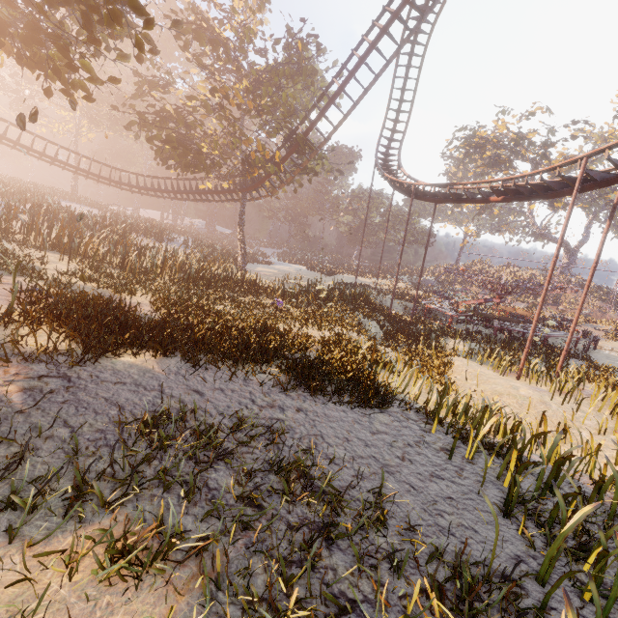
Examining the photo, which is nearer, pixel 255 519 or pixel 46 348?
pixel 255 519

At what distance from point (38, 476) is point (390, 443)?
496cm

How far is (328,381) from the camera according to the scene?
7.70 metres

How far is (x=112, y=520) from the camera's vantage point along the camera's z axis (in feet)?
9.52

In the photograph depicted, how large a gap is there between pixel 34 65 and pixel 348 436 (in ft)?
46.6

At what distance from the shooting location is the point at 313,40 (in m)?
25.0

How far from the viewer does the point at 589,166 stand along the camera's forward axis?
41.7 metres

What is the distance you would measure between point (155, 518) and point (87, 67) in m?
12.1

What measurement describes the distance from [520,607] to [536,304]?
47391 millimetres

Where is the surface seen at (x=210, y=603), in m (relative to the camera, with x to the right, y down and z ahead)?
(-0.79, 2.36, 2.48)

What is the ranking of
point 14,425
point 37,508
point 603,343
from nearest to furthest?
point 37,508
point 14,425
point 603,343

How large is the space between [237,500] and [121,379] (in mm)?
3169

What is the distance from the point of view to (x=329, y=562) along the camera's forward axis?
122 inches

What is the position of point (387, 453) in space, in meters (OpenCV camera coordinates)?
(1.35, 2.47, 5.29)

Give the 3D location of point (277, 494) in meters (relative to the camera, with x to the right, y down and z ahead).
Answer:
(-0.38, 2.26, 3.76)

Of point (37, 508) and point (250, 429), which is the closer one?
point (37, 508)

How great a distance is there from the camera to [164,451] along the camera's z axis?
12.7 ft

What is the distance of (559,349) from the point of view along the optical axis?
21.1 meters

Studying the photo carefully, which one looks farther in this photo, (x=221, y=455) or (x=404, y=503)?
(x=404, y=503)

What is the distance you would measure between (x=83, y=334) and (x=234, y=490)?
4605 mm

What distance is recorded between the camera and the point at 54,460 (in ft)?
11.1

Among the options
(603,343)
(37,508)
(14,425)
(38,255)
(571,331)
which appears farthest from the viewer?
(603,343)

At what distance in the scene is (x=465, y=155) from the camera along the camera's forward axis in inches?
1871
